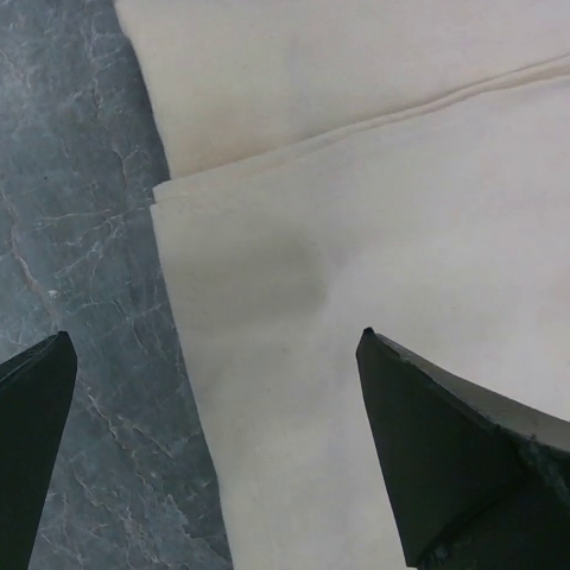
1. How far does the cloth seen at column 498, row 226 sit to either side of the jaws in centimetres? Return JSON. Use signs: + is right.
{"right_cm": 11.6}
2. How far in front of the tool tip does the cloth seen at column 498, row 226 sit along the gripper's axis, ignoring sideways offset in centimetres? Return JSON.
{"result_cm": 7.1}
